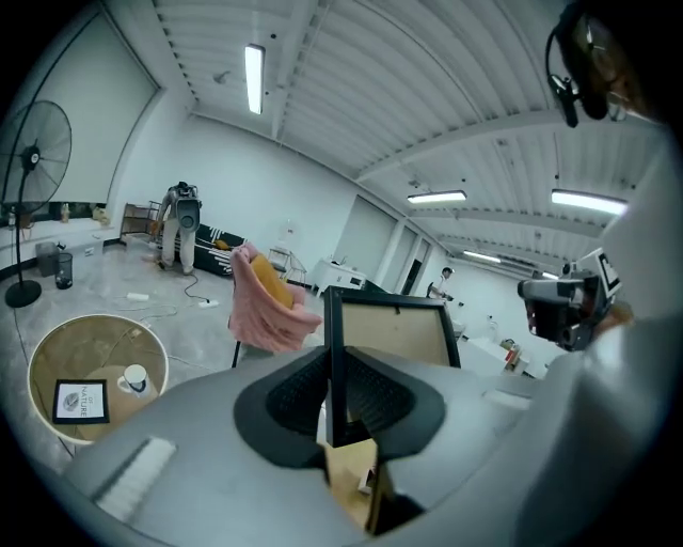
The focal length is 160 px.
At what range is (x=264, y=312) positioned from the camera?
0.909m

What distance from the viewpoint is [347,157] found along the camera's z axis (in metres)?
2.881

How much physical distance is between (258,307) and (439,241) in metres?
5.873

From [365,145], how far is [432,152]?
1191mm

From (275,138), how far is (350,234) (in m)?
2.732

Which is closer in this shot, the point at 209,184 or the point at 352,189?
the point at 209,184

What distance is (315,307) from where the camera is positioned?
2.872 m

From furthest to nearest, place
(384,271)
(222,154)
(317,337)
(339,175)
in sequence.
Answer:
(384,271) > (339,175) > (222,154) > (317,337)

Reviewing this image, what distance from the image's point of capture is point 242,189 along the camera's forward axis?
2.717m

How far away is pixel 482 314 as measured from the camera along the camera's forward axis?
4491 millimetres

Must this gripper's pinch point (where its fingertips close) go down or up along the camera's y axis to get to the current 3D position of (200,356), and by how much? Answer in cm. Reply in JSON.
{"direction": "down", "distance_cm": 57.3}

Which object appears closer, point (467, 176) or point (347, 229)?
point (467, 176)

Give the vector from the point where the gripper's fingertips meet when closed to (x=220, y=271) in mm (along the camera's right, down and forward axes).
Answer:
(-2004, -63, 2250)

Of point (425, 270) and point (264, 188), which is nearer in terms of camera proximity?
point (264, 188)

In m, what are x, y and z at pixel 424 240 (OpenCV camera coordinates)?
(2.981, -1.106, 5.193)

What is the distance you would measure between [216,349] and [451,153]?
3495mm

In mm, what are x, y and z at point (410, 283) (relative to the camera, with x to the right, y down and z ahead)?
(2530, 396, 5419)

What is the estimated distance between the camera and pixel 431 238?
16.802ft

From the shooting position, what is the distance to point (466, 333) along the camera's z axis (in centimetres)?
485.4

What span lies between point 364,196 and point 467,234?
10.237ft

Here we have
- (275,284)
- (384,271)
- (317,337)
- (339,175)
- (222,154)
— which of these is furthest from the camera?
(384,271)

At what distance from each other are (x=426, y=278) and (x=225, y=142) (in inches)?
267.66

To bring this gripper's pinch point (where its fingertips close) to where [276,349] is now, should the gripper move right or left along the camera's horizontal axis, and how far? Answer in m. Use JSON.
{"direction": "left", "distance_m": 0.454}

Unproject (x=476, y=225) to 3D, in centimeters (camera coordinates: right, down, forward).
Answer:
(342.1, -115.9, 320.8)

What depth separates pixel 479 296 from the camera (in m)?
4.704

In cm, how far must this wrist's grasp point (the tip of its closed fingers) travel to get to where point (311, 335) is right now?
195.6

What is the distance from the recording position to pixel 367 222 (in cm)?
414.6
